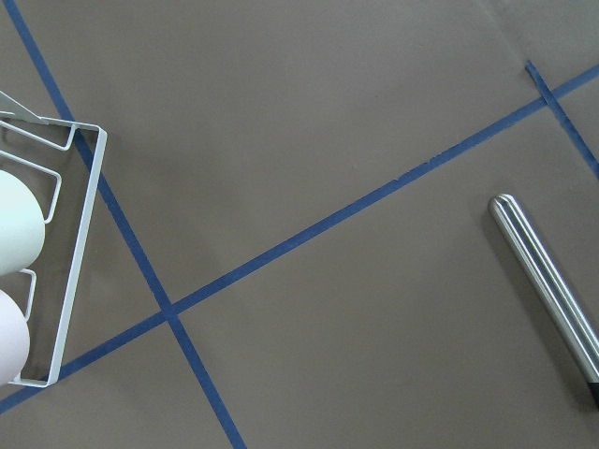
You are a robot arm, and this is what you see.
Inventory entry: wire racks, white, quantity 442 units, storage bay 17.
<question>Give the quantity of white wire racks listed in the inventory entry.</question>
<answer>The entry lists 442 units of white wire racks.</answer>
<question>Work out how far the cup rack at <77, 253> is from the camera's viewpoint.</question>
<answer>37.7 centimetres</answer>
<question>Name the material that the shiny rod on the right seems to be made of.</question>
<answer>Polished metal</answer>
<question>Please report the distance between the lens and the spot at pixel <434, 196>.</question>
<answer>39.5 centimetres</answer>
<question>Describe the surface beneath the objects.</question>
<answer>A flat grey-brown surface with dark blue lines</answer>
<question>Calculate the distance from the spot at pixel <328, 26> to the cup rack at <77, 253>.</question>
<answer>31.0 centimetres</answer>
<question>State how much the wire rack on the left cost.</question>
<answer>I can't tell what the rack cost from the photo.</answer>
